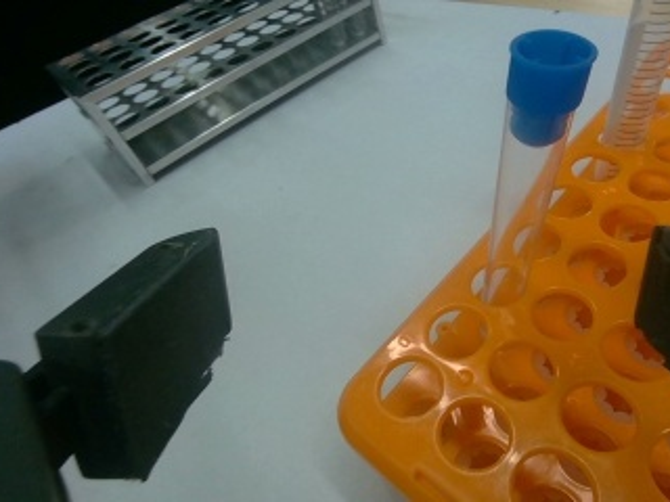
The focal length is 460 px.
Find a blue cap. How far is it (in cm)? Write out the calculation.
Location: (551, 55)
Opposite edges: (543, 144), (556, 30)
Span in pixels = sqrt((556 - 543)**2 + (144 - 30)**2) = 115 px
True span ~ 2.3 cm
Distance from the camera = focal length * true span / span in pixels = 460 * 2.3 / 115 = 9.2 cm
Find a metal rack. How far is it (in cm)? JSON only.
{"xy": [183, 76], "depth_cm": 33.4}
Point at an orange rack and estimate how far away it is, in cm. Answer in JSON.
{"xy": [516, 402], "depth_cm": 12.1}
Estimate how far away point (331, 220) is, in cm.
26.5
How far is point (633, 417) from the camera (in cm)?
11.6
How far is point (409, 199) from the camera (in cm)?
26.3
